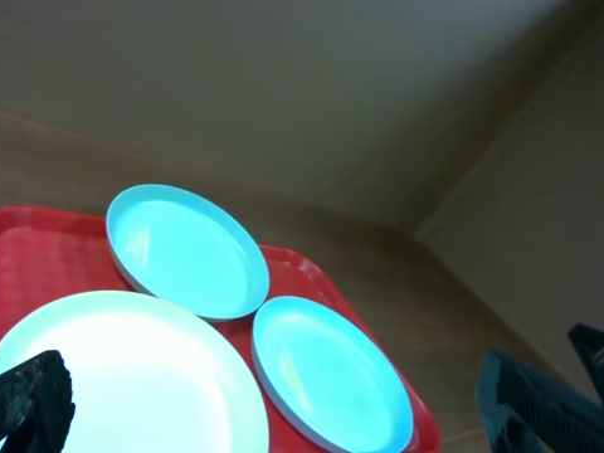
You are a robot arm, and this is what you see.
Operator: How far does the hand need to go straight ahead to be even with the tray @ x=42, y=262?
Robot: 22.0 cm.
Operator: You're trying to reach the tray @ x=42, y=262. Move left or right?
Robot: Left, that's it.
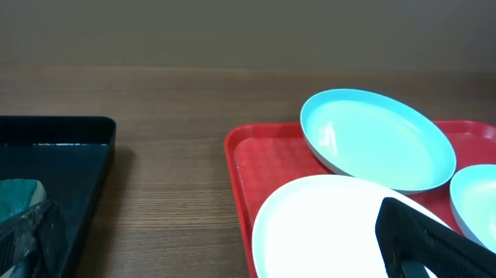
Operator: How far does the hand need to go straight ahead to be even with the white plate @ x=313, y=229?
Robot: 14.3 cm.
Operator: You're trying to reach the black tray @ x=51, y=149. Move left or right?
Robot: Left, that's it.
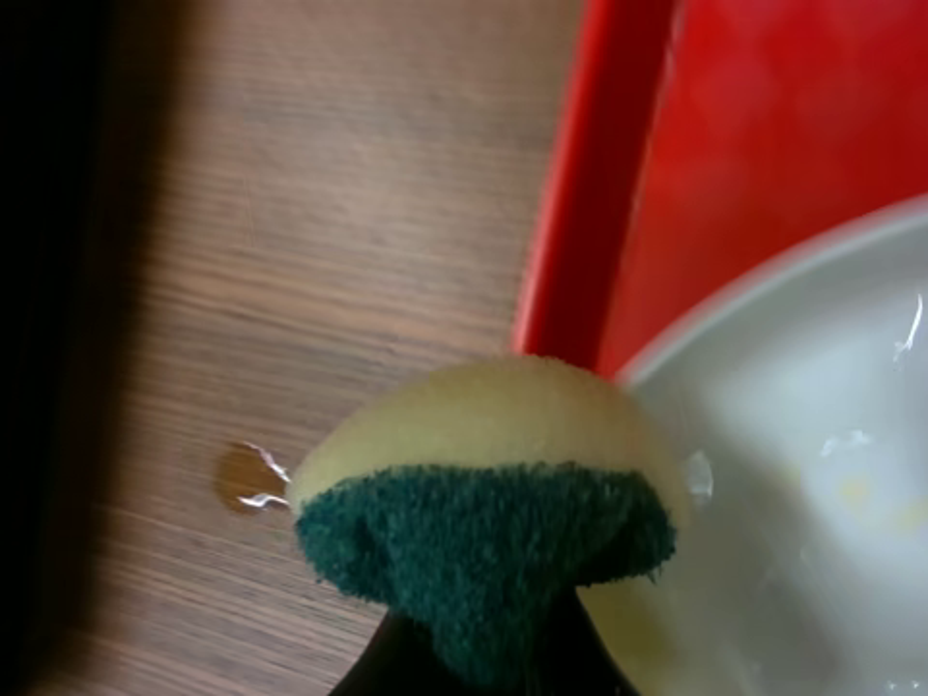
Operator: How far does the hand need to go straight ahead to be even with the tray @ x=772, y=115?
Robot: 4.9 cm.
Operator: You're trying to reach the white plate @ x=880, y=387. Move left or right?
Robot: Right, that's it.
